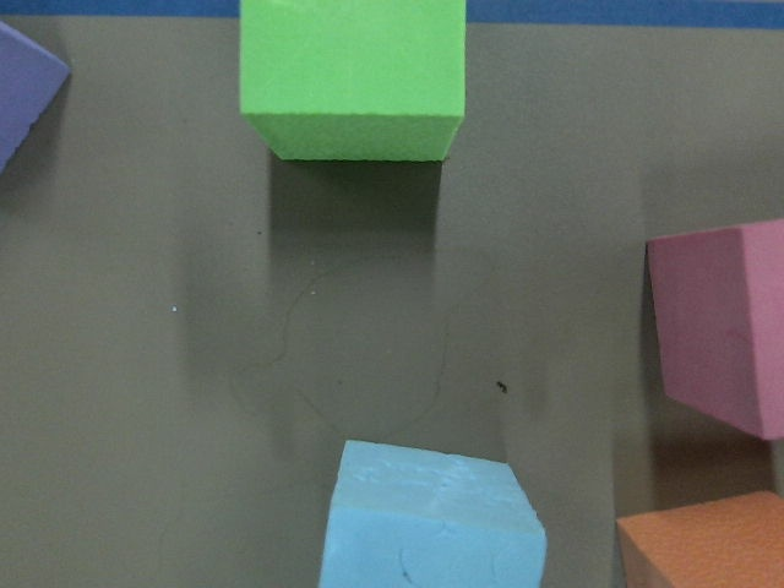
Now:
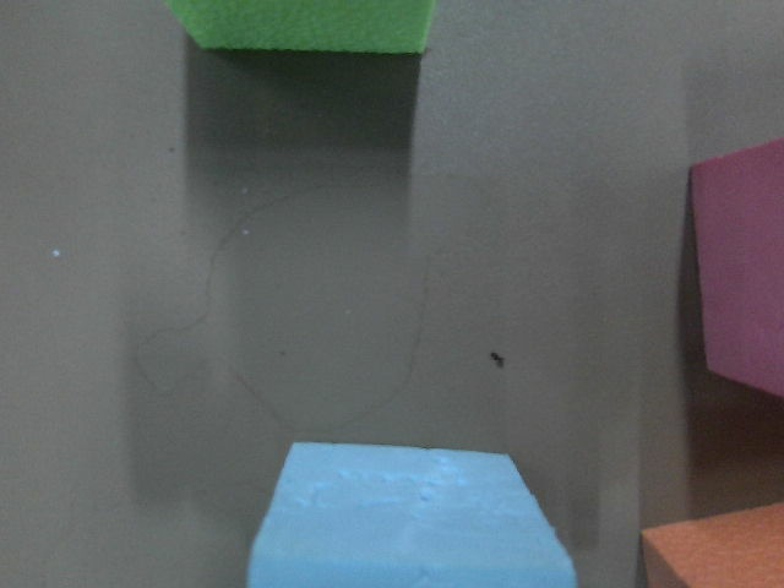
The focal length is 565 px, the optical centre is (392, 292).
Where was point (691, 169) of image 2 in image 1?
[647, 243]
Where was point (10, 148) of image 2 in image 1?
[142, 233]
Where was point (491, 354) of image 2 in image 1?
[497, 383]
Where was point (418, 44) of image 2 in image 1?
[441, 154]
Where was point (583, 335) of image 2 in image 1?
[567, 369]
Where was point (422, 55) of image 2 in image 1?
[442, 162]
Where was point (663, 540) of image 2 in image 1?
[631, 525]
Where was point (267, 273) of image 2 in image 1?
[328, 323]
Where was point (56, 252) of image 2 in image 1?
[174, 308]
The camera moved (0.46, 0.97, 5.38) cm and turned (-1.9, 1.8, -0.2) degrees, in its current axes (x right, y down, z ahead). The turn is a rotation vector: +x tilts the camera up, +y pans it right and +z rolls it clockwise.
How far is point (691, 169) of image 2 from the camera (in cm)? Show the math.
In image 1: (647, 243)
Lens distortion: small
With the camera's turn undone = (647, 243) rotated by (1.9, -1.8, 0.2) degrees = (627, 226)
Parallax in x = 627 - 691 = -64 px
Pixels from centre = 627 - 392 = 235 px
Depth = (focal length * move right - pixels from centre * move ahead) / parallax = (565 * 0.46 - 235 * 5.38) / (-64) = (259.9 - 1264.3) / (-64) = -1004.4 / (-64) = 15.7 cm
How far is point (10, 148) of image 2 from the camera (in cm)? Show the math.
In image 1: (142, 233)
Lens distortion: small
With the camera's turn undone = (142, 233) rotated by (1.9, -1.8, 0.2) degrees = (120, 212)
Parallax in x = 120 - 10 = 110 px
Pixels from centre = 120 - 392 = -272 px
Depth = (focal length * move right - pixels from centre * move ahead) / parallax = (565 * 0.46 - (-272) * 5.38) / 110 = (259.9 - (-1463.36)) / 110 = 1723.26 / 110 = 15.7 cm
